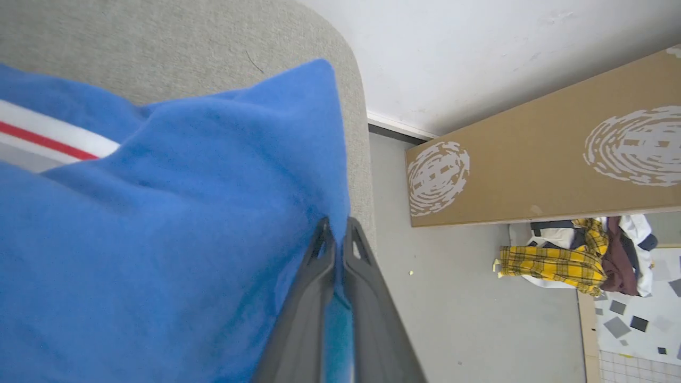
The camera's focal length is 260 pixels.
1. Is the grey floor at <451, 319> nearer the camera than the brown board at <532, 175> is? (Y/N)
N
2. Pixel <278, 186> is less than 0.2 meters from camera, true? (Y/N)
Y
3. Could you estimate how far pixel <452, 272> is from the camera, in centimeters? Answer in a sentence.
The camera is separated from pixel <452, 272> by 77.4 centimeters.
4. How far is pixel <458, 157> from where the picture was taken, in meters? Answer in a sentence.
The distance from the camera to pixel <458, 157> is 0.656 meters.
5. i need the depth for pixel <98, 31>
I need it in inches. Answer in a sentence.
In this image, the depth of pixel <98, 31> is roughly 6.4 inches.
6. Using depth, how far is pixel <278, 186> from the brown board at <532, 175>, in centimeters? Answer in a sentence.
The direct distance between pixel <278, 186> and the brown board at <532, 175> works out to 57.3 centimeters.
